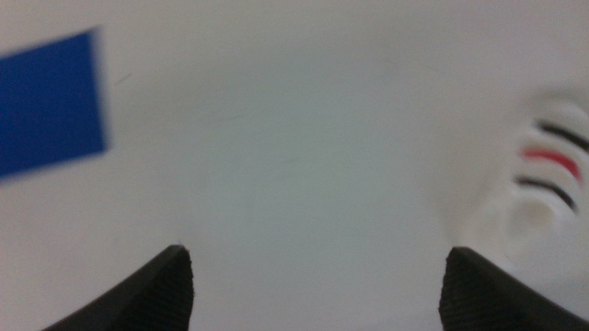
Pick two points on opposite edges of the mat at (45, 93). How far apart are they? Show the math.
Real size ≈ 10.6 cm
Endpoints: (41, 45), (53, 163)
Apparent size = √((53 - 41)² + (163 - 45)²) = 119 px
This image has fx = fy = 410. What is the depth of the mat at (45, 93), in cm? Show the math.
Distance = focal length × real size / apparent size = 410 × 10.6 / 119 = 36.5 cm
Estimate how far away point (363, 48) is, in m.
0.32
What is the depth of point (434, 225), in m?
0.30
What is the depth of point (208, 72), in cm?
34.2
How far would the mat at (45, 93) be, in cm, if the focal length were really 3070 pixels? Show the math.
Distance = focal length × real size / apparent size = 3070 × 10.6 / 119 = 273.5 cm
